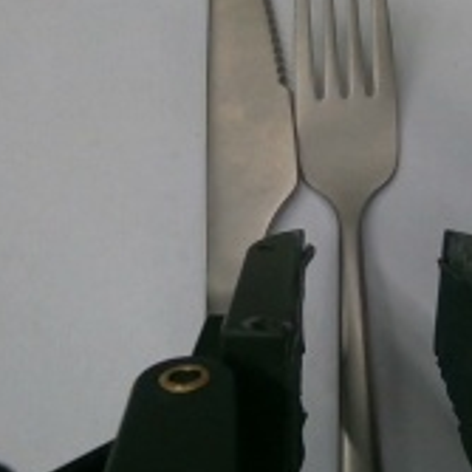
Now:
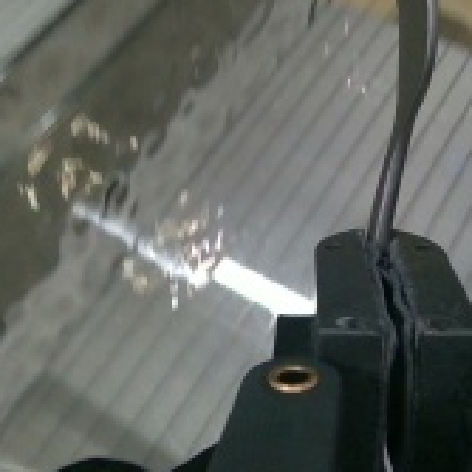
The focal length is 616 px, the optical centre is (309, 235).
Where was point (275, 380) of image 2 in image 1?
on the gripper
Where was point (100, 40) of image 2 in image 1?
out of view
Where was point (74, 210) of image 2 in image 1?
out of view
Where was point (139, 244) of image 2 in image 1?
out of view
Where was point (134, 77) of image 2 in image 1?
out of view
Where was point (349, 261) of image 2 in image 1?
on the gripper
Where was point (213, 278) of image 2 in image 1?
out of view
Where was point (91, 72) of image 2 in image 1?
out of view
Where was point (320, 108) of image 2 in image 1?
out of view
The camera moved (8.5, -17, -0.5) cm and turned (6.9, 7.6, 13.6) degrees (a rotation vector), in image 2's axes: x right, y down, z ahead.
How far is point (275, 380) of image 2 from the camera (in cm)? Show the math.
Match in image 1: it moves with the camera, so can't triangulate
Depth by eye ~ 7.2 cm
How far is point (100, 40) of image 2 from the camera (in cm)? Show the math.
Match in image 1: out of view, so can't triangulate
Depth by eye ~ 17.8 cm
